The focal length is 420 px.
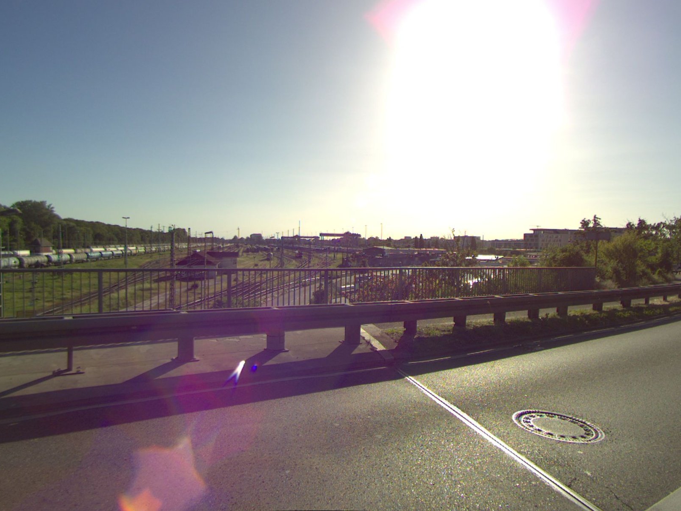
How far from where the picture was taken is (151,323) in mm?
5043

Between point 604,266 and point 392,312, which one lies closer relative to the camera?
point 392,312

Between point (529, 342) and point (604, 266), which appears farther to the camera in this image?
point (604, 266)

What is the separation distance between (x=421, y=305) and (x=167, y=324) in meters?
4.30

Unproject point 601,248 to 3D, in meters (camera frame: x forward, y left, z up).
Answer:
(25.12, -15.17, 0.41)

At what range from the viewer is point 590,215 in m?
50.4

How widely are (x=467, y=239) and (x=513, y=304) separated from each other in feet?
40.7

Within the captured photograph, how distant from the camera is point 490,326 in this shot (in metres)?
8.12

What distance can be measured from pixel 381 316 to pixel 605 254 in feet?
77.6

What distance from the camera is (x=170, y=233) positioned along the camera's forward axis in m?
51.1

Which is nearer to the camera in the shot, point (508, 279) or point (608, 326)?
point (608, 326)

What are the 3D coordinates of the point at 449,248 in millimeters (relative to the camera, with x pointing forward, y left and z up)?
(21684, -5548, 368)

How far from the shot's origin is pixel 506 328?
8355 mm

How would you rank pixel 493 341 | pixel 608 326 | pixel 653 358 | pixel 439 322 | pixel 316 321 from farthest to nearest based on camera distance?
pixel 608 326 > pixel 439 322 > pixel 493 341 > pixel 653 358 > pixel 316 321

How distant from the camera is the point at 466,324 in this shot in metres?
8.09

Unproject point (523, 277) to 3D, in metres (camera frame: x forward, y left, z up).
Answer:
(16.04, -6.86, -0.77)

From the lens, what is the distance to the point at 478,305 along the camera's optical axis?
8333 mm

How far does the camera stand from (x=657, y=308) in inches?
514

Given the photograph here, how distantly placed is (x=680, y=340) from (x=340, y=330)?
21.5 ft

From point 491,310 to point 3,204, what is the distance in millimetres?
16004

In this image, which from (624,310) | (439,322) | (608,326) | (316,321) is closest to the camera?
(316,321)

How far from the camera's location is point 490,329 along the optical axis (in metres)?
8.11

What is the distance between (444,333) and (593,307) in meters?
6.35
